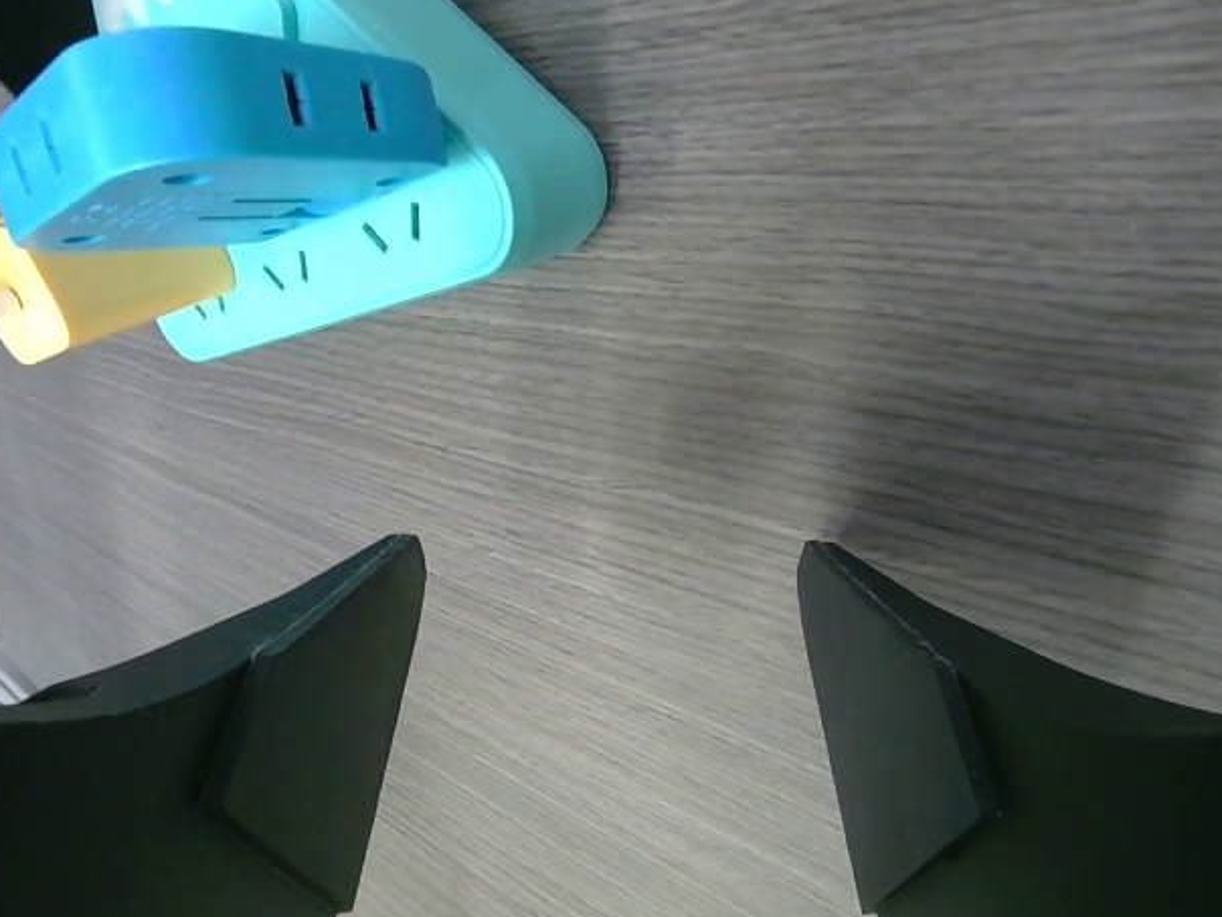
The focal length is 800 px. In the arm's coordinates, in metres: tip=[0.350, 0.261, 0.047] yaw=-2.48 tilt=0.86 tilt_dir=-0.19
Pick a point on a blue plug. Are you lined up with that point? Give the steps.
Blue plug: pixel (166, 136)
Spot straight below the gripper: (691, 515)
Offset right in the picture ~ -0.025 m
Offset up in the picture ~ 0.070 m
Picture right, in the arm's axes = (cos(yaw), sin(yaw)) = (cos(-2.48), sin(-2.48)) = (-0.789, -0.614)
Picture up, in the arm's axes = (-sin(yaw), cos(yaw)) = (0.614, -0.789)
Move = offset right * picture right + offset up * picture up = -0.025 * (-0.789, -0.614) + 0.070 * (0.614, -0.789) = (0.063, -0.040) m
Target = tip + move = (0.350, 0.261) + (0.063, -0.040) = (0.413, 0.221) m
Length of the move = sqrt(0.063**2 + (-0.040)**2) = 0.075 m
Lined up (within 0.02 m)? 0.075 >= 0.02, so no
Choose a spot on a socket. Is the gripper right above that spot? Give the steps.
Socket: pixel (518, 197)
Spot straight below the gripper: (691, 515)
Offset right in the picture ~ -0.018 m
Offset up in the picture ~ 0.065 m
Picture right, in the arm's axes = (cos(yaw), sin(yaw)) = (cos(-2.48), sin(-2.48)) = (-0.789, -0.614)
Picture up, in the arm's axes = (-sin(yaw), cos(yaw)) = (0.614, -0.789)
Move = offset right * picture right + offset up * picture up = -0.018 * (-0.789, -0.614) + 0.065 * (0.614, -0.789) = (0.054, -0.040) m
Target = tip + move = (0.350, 0.261) + (0.054, -0.040) = (0.404, 0.221) m
Length of the move = sqrt(0.054**2 + (-0.040)**2) = 0.067 m
Lined up (within 0.02 m)? 0.067 >= 0.02, so no
